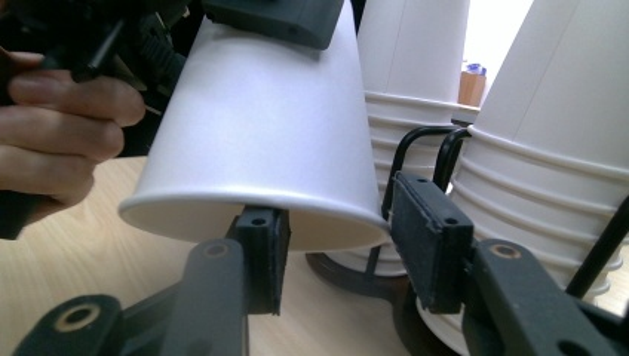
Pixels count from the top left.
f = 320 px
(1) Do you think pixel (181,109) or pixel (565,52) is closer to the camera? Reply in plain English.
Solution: Between pixel (181,109) and pixel (565,52), the lens is nearest to pixel (181,109).
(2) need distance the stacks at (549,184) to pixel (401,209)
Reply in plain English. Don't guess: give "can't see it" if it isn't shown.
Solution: The 3D distance between the stacks at (549,184) and pixel (401,209) comes to 3.7 in.
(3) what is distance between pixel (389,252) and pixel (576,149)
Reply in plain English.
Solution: In the real scene, pixel (389,252) and pixel (576,149) are separated by 5.3 in, point to point.
